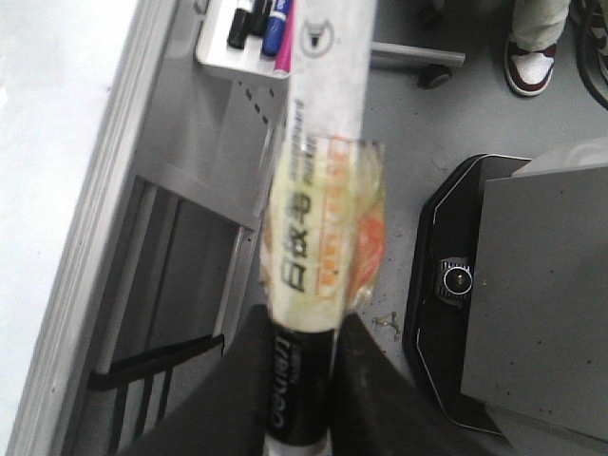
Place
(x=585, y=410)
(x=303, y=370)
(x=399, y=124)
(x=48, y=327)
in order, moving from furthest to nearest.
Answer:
(x=399, y=124), (x=585, y=410), (x=48, y=327), (x=303, y=370)

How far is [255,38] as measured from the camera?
0.423 metres

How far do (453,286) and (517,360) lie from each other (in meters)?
0.211

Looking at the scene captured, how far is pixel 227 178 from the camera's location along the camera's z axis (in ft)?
1.768

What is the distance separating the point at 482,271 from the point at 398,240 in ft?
0.896

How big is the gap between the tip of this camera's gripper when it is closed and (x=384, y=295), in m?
0.953

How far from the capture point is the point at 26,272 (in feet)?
0.737

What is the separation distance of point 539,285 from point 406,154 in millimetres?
524

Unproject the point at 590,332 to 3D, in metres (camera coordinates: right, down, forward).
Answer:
(0.320, 0.138, 0.529)

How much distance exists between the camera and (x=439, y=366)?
88.6cm

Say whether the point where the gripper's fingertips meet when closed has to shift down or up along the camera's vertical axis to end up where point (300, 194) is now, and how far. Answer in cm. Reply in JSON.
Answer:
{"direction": "up", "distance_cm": 3.6}

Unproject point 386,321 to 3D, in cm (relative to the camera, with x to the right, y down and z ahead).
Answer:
(17.8, 24.6, 102.6)

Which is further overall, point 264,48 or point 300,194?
point 264,48

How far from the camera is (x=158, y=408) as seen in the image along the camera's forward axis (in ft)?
1.435

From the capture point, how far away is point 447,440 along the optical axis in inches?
2.56

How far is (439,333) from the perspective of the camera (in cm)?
89.5

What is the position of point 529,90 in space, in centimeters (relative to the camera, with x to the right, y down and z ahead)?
(50.8, -26.7, 106.7)

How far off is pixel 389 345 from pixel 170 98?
0.802 metres

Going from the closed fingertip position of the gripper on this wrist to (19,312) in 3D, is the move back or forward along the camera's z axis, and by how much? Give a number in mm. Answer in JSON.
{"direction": "forward", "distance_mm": 107}

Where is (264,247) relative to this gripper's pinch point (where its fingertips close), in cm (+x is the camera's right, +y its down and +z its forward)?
(-0.8, -2.5, -1.3)

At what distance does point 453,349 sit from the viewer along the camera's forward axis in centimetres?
88.3

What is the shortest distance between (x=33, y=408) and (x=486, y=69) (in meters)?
1.123

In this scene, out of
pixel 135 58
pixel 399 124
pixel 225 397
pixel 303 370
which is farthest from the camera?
pixel 399 124

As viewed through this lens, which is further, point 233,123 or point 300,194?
point 233,123

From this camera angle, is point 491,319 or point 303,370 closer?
point 303,370

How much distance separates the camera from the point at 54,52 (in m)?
0.228

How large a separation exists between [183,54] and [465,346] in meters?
0.676
